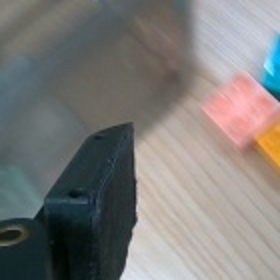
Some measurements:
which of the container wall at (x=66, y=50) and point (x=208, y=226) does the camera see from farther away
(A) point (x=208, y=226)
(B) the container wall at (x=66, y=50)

B

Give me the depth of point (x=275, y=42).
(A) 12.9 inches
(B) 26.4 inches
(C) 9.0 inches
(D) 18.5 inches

C

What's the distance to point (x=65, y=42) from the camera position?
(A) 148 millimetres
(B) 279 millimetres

B

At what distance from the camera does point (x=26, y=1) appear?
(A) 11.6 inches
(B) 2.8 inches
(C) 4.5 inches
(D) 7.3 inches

A

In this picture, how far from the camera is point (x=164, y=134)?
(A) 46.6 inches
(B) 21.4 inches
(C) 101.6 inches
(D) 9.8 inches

D

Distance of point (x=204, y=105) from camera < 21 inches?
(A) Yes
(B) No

A

